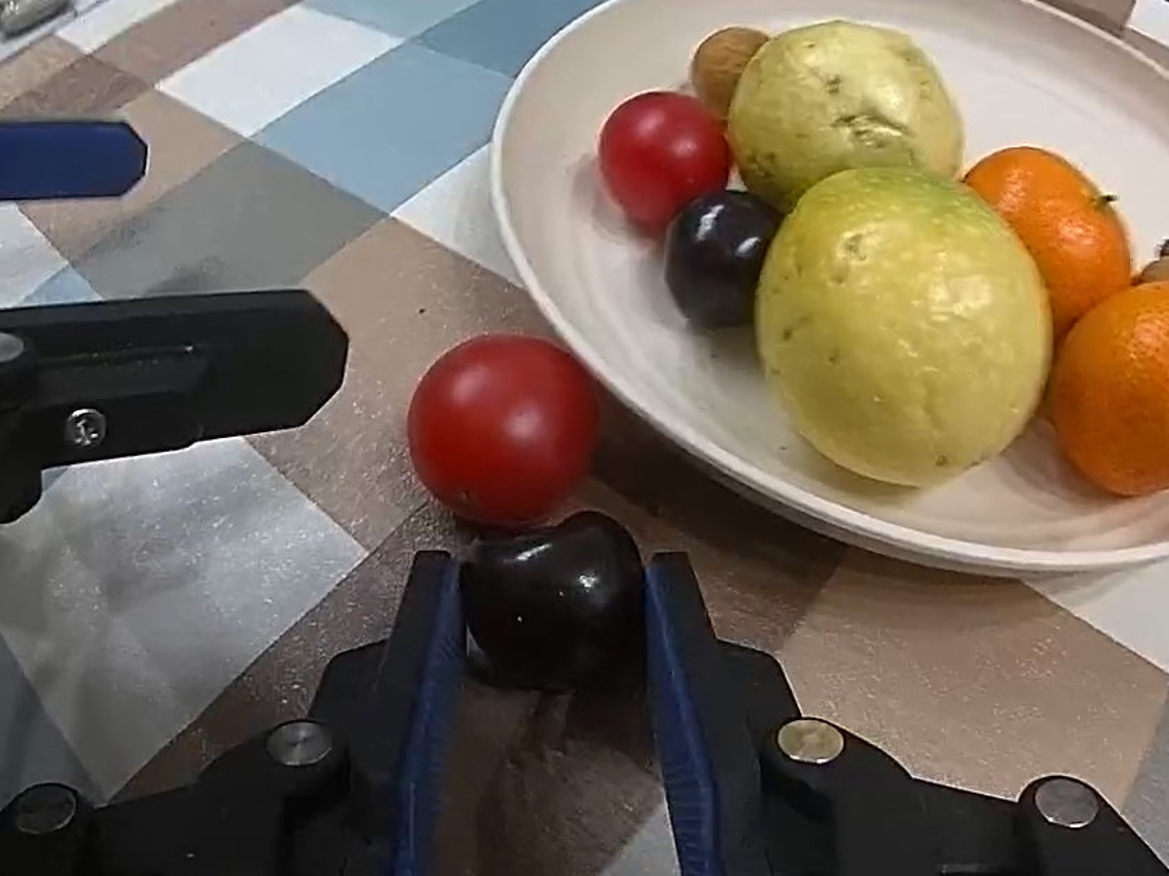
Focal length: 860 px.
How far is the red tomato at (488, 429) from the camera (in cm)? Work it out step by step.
True size: about 2.7 cm
Edge pixels: (408, 429), (597, 429)
Size in pixels = 597 - 408 = 189 px
Distance from the camera = focal length * true size / size in pixels = 860 * 2.7 / 189 = 12.3 cm
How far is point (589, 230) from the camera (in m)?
0.167
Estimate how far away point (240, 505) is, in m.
0.140
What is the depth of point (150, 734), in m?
0.113
